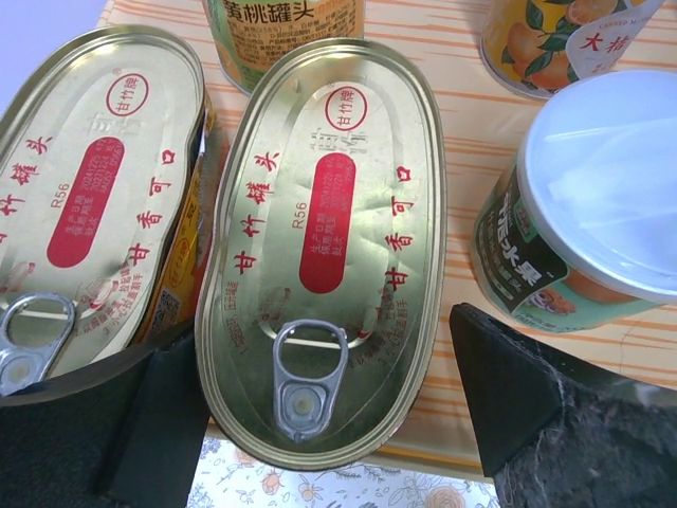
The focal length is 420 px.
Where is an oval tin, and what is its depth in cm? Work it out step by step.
Pixel: (330, 228)
Edges: (289, 467), (367, 42)
Apparent size = √((367 - 289)² + (467 - 42)²) = 432 px
Physical size ≈ 12.3 cm
Depth = focal length · physical size / apparent size = 420 · 12.3 / 432 = 12.0 cm
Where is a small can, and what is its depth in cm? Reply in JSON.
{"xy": [572, 249], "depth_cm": 10.4}
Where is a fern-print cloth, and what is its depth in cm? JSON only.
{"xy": [231, 481], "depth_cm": 41.8}
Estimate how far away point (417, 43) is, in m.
0.21
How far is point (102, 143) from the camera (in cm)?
14.7
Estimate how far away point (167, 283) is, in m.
0.13
